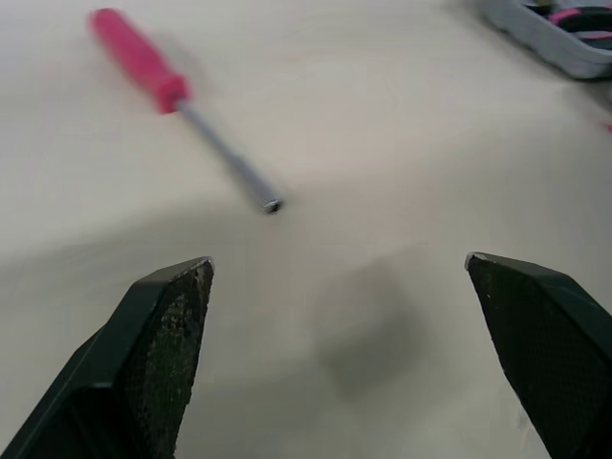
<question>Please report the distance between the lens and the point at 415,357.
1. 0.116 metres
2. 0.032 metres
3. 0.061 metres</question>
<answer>1. 0.116 metres</answer>
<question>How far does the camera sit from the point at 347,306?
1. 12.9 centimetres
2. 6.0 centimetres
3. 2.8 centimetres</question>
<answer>1. 12.9 centimetres</answer>
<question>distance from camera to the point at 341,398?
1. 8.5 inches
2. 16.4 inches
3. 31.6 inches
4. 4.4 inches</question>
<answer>4. 4.4 inches</answer>
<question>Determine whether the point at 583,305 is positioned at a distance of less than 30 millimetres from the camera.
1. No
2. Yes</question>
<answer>1. No</answer>
